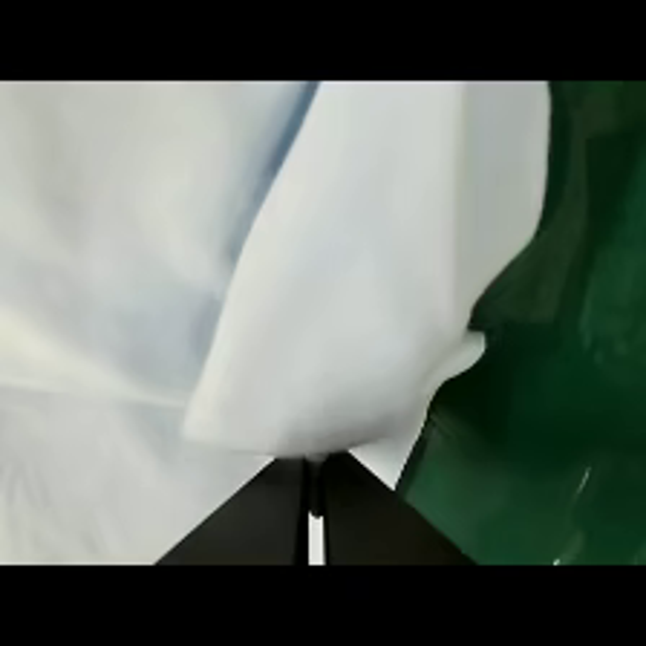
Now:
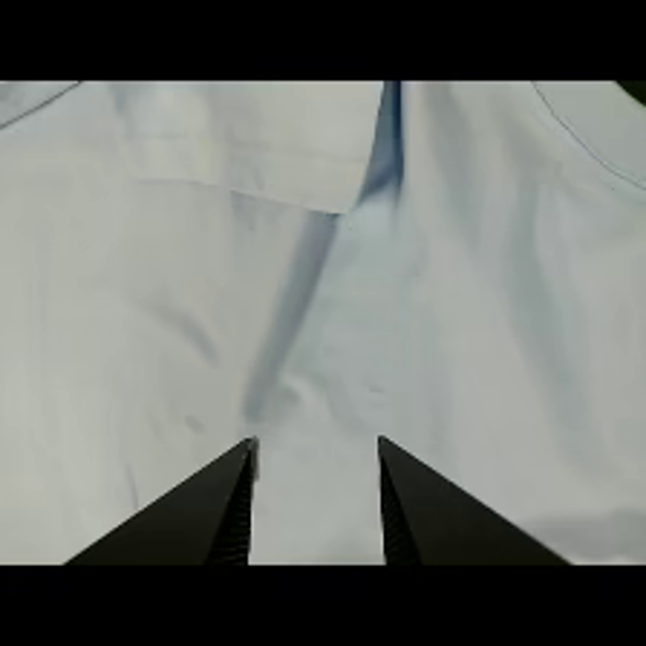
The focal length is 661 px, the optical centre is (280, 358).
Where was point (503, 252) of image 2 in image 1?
out of view
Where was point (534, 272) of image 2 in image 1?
out of view
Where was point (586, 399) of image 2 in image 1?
out of view
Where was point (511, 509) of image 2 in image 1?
out of view
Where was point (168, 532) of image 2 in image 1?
on the gripper
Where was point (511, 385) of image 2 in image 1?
out of view
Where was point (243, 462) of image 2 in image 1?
on the gripper
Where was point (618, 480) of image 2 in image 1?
out of view
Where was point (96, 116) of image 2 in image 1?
out of view
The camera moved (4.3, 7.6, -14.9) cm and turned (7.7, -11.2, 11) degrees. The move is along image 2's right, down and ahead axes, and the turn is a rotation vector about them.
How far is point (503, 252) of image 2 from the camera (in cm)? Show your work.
Same point in image 1: out of view, so can't triangulate
Estimated depth ≈ 30.1 cm
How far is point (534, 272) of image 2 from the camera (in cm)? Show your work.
Same point in image 1: out of view, so can't triangulate
Estimated depth ≈ 29.6 cm
